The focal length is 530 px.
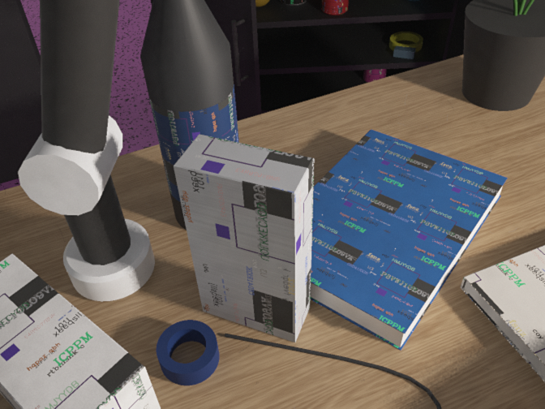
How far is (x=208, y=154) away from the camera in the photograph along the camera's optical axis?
367 mm

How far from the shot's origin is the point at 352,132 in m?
0.664

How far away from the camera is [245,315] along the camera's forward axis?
0.453m

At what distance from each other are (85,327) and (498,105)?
55.9cm

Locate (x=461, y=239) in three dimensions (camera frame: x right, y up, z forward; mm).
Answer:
(172, -32, 498)

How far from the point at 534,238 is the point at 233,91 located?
32.1 centimetres

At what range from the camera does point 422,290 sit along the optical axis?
1.504 ft

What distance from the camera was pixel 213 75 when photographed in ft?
1.414

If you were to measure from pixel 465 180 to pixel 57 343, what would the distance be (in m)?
0.415

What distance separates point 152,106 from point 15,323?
0.211 meters

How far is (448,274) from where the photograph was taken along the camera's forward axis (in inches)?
19.69

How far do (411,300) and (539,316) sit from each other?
0.335 feet

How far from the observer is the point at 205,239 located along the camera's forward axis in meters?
0.403

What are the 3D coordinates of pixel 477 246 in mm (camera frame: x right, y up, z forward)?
(195, -40, 526)

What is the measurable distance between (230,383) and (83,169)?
0.668ft

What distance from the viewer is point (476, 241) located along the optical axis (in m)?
0.530

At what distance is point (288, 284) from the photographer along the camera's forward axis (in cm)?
40.1

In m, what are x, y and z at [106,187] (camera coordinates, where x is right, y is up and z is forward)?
(-0.137, 0.014, 0.432)
